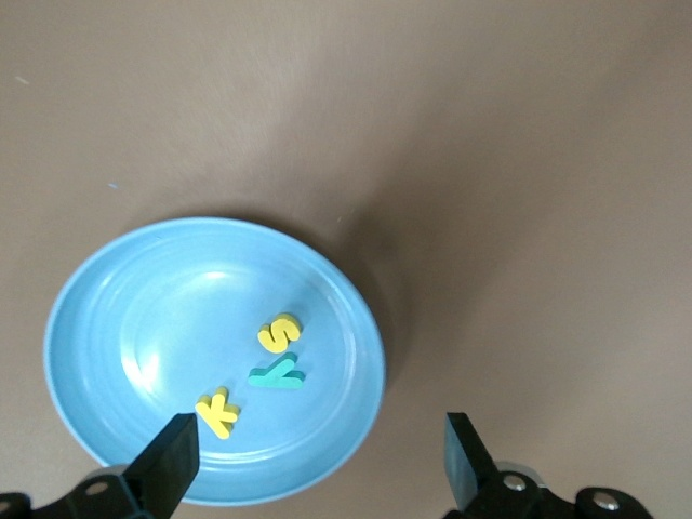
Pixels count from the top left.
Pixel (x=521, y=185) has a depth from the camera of 24.9 cm.
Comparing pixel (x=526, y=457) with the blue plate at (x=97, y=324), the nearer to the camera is the blue plate at (x=97, y=324).
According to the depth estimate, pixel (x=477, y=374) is 28.6 cm from the camera.
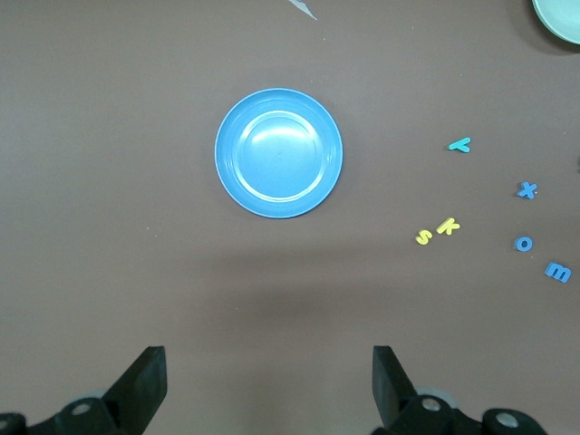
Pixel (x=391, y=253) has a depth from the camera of 58.4 cm.
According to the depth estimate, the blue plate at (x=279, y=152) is 55.9 cm from the camera.
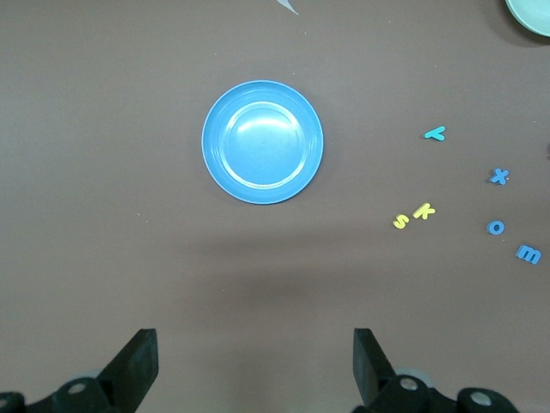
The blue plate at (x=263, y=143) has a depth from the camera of 55.8 cm.
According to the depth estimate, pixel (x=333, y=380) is 62.8 cm from the camera.
